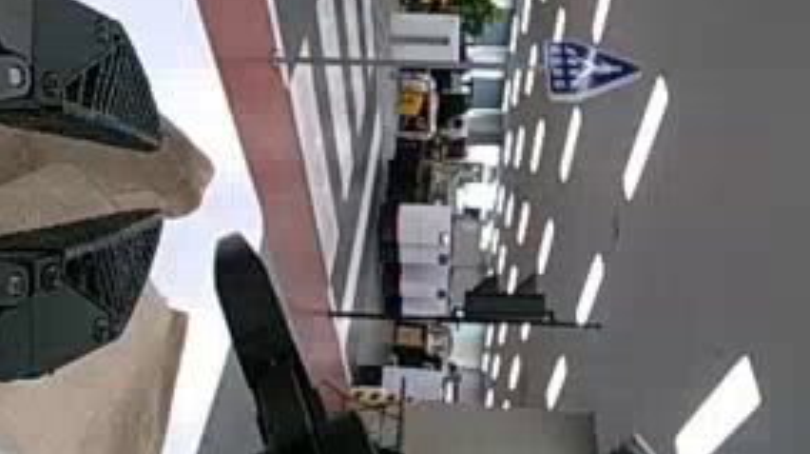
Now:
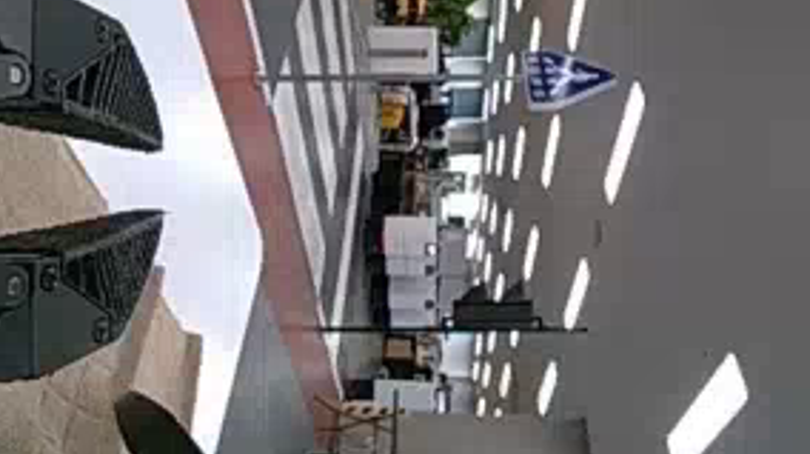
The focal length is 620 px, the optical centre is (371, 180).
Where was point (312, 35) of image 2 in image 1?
[332, 19]
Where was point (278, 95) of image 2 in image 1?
[295, 78]
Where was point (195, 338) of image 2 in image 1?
[180, 315]
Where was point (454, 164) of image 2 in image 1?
[472, 154]
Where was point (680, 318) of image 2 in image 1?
[694, 318]
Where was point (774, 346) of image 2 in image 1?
[789, 351]
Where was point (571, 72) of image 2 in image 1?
[594, 64]
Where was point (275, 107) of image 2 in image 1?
[292, 90]
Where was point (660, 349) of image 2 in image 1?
[672, 349]
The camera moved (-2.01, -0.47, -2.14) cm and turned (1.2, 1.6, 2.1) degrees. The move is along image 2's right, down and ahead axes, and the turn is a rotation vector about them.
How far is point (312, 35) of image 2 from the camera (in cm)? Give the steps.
In image 1: (332, 19)
Lens distortion: small
Without the rotation = (332, 19) rotated by (-1.2, -1.6, -2.1) degrees = (309, 34)
Disparity in x = 309 - 312 = -3 px, too small to triangulate
Estimated depth ≈ 520.8 cm
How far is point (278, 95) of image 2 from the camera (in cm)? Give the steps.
In image 1: (295, 78)
Lens distortion: small
Without the rotation = (295, 78) rotated by (-1.2, -1.6, -2.1) degrees = (274, 94)
Disparity in x = 274 - 278 = -4 px, too small to triangulate
Estimated depth ≈ 415.9 cm
